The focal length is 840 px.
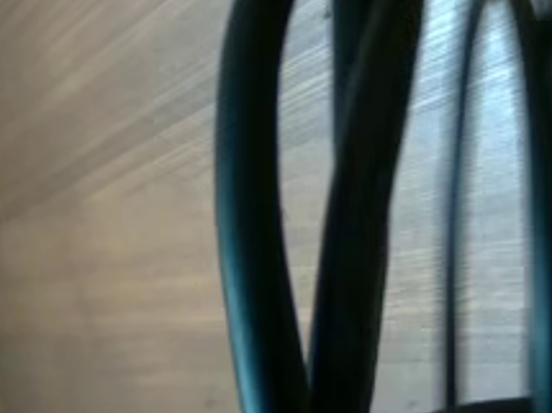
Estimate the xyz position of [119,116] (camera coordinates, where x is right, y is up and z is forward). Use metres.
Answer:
(-0.105, 0.061, 0.566)

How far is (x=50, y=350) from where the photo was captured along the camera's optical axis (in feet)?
2.498

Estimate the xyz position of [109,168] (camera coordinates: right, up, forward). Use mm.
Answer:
(-118, 27, 596)

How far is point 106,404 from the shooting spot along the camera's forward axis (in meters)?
0.697

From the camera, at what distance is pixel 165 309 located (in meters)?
0.582

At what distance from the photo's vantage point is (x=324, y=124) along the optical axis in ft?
1.365

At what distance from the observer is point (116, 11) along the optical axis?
0.537 metres

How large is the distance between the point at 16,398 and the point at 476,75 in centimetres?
67.4

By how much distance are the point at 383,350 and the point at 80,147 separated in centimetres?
30.2

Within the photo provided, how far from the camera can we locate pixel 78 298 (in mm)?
687

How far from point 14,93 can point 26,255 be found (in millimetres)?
150

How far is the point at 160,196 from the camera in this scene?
0.553 meters

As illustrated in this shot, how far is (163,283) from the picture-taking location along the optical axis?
1.894 ft

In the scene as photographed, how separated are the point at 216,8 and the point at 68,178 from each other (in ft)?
0.808

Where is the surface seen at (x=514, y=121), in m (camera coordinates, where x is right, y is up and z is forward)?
(0.096, 0.034, 0.332)

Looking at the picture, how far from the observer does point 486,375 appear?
374 mm

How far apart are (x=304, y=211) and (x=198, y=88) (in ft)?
0.347
